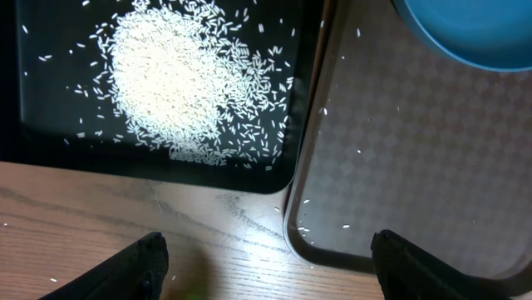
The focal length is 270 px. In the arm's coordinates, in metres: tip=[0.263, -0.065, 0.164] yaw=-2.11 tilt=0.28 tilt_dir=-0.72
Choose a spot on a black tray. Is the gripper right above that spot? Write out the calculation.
Black tray: pixel (41, 113)
Spot straight below the gripper: (257, 153)
Offset right in the image ≈ -0.202 m
Offset up in the image ≈ 0.036 m
Image right, in the arm's axes = (cos(yaw), sin(yaw)) = (cos(-2.11), sin(-2.11)) = (-0.513, -0.858)
Image up, in the arm's axes = (-sin(yaw), cos(yaw)) = (0.858, -0.513)
Move = offset right · image right + offset up · image up = -0.202 · (-0.513, -0.858) + 0.036 · (0.858, -0.513) = (0.135, 0.155) m
Target = tip + move = (0.263, -0.065) + (0.135, 0.155) = (0.398, 0.090) m
Distance to move = √(0.135² + 0.155²) = 0.206 m
Lined up (within 0.02 m)? 0.206 ≥ 0.02, so no
